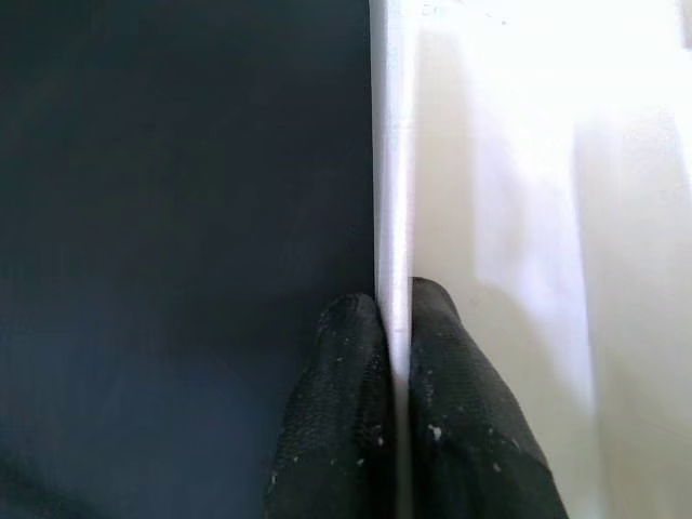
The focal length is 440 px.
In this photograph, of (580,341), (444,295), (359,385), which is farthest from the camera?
(580,341)

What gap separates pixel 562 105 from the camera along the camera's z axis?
0.17m

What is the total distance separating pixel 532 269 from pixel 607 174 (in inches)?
2.00

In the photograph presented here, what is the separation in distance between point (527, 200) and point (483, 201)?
1.9cm

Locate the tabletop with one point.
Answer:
(184,195)

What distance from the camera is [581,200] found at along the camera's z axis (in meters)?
0.16

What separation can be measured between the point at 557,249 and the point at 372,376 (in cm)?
11.0

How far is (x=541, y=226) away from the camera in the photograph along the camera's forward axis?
0.15 metres

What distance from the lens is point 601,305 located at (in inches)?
5.64

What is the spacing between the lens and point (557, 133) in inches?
6.53

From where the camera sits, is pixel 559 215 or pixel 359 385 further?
pixel 559 215

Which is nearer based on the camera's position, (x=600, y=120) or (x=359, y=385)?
(x=359, y=385)

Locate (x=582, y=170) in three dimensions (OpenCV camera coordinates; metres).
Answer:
(0.088, -0.031, 0.163)

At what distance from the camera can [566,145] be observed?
165 millimetres

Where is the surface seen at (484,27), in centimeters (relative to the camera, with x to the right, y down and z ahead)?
(5.3, -8.7, 16.8)

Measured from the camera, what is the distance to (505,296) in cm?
13.8

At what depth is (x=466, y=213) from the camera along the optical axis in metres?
0.14

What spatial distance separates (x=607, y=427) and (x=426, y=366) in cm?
10.4
